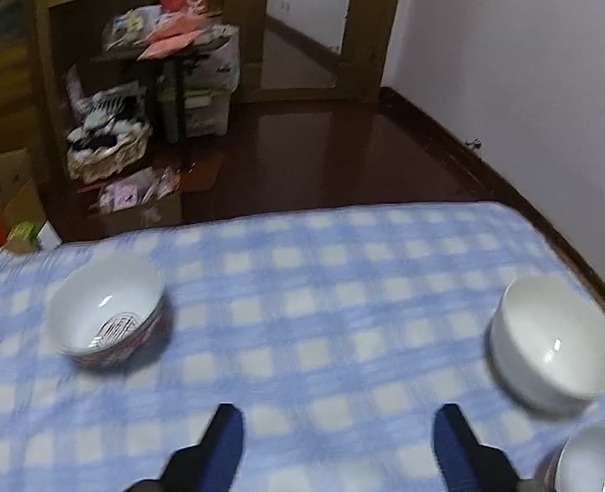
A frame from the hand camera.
Query: Camera-to-surface at x=58, y=53 range (cm)?
Result: 98.4
Query: Depth of the surface at x=281, y=229 from the viewer (cm)?
Result: 44.0
Query: In this picture, how far from the camera is the desk at x=332, y=302 (cm)?
Result: 37.0
Query: Looking at this photo, what's the depth of the surface at x=482, y=33 (cm)?
Result: 133.5
Query: Work out how far the surface at x=212, y=156 is from the camera's viewpoint. [cm]
Result: 143.6
Query: Looking at this photo, is the surface at x=342, y=87 farther from the camera than the surface at x=327, y=418?
Result: Yep
Query: What's the depth to the surface at x=126, y=485 (cm)?
Result: 22.9
